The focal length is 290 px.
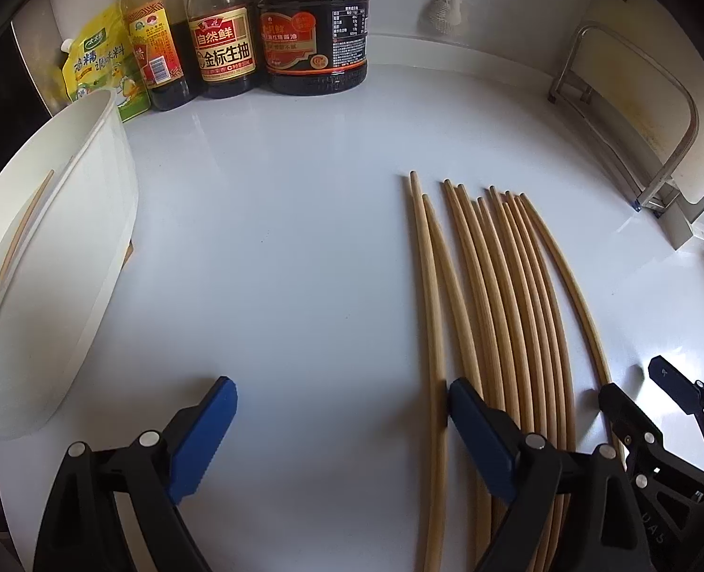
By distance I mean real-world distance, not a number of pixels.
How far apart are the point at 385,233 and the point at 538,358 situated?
10.3 centimetres

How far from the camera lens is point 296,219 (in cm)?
15.4

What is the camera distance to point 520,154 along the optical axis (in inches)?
7.85

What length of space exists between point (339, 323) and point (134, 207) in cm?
14.9

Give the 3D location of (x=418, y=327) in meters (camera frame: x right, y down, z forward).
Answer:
(0.030, 0.019, 0.128)

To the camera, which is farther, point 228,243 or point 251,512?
point 228,243

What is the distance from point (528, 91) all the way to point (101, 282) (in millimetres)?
502

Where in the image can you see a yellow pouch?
(93, 65)

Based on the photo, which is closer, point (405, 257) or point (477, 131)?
point (405, 257)

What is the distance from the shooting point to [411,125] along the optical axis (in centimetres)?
20.4

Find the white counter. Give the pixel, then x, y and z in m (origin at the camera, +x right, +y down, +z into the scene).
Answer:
(273, 268), at (-0.039, -0.009, 0.140)

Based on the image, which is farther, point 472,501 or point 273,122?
point 273,122

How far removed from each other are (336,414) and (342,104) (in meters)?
0.24

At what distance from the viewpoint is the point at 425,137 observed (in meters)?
0.20

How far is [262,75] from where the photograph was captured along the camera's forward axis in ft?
0.75

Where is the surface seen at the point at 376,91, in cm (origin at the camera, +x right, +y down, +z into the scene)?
(2.5, -18.6, 23.2)

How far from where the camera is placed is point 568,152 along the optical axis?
217 millimetres

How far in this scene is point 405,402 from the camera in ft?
0.37

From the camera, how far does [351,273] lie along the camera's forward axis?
14.0 cm

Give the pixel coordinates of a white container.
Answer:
(61, 268)
